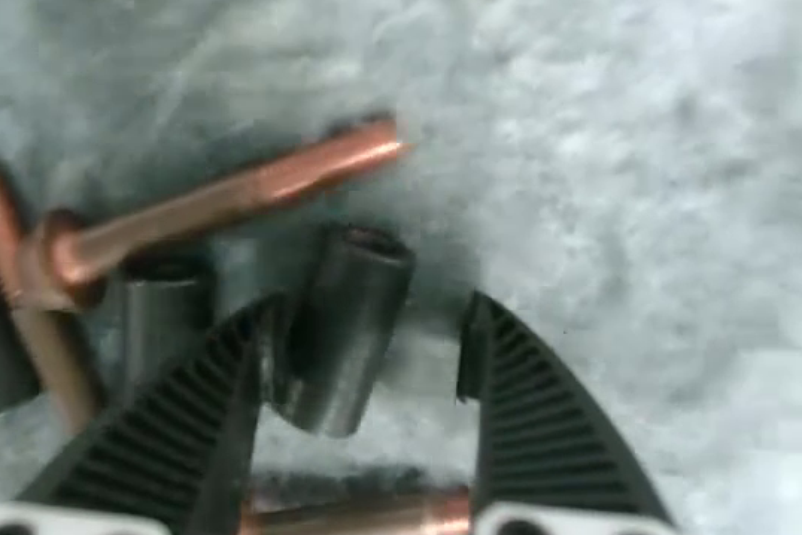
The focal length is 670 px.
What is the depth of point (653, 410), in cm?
11.9
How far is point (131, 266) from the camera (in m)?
0.12
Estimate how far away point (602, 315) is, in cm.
11.8
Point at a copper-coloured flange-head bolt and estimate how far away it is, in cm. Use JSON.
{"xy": [64, 258], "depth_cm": 12.4}
